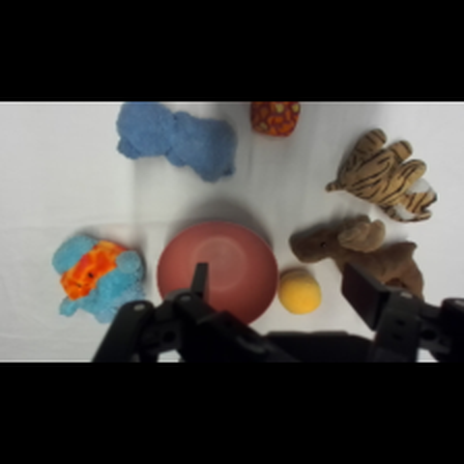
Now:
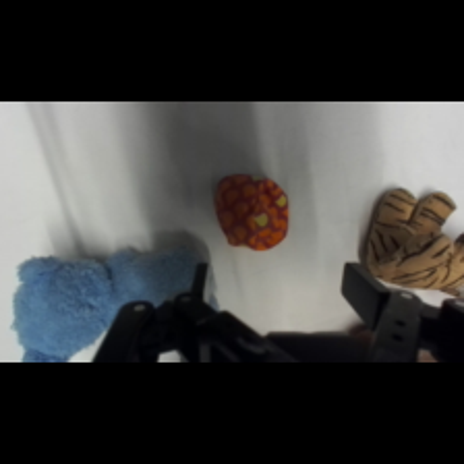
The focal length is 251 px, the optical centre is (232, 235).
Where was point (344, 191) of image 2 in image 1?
[341, 121]
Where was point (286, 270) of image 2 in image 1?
[285, 167]
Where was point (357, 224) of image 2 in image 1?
[342, 149]
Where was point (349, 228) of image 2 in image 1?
[336, 150]
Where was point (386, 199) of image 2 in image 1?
[367, 134]
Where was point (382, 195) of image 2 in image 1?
[366, 133]
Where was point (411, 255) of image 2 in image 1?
[365, 162]
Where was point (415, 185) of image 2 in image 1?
[391, 133]
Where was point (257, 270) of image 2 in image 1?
[265, 160]
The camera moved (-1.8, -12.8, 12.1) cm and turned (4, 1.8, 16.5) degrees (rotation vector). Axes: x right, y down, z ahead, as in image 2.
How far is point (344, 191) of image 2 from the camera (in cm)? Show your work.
Match in image 1: (341, 121)
Lens distortion: small
With the camera's turn undone = (341, 121) rotated by (-4, -1.8, -16.5) degrees = (296, 119)
Parallax in y = 119 - 191 = -72 px
Pixels from centre = 119 - 235 = -116 px
Depth = (focal length × move down - pixels from centre × move ahead) / parallax = (251 × (-12.8) - (-116) × 12.1) / (-72) = (-3212.8 - (-1403.6)) / (-72) = -1809.2 / (-72) = 25.1 cm
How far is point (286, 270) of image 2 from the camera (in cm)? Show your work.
Match in image 1: (285, 167)
Lens distortion: small
With the camera's turn undone = (285, 167) rotated by (-4, -1.8, -16.5) degrees = (258, 175)
Parallax in y = 175 - 270 = -95 px
Pixels from centre = 175 - 235 = -60 px
Depth = (focal length × move down - pixels from centre × move ahead) / parallax = (251 × (-12.8) - (-60) × 12.1) / (-95) = (-3212.8 - (-726)) / (-95) = -2486.8 / (-95) = 26.2 cm
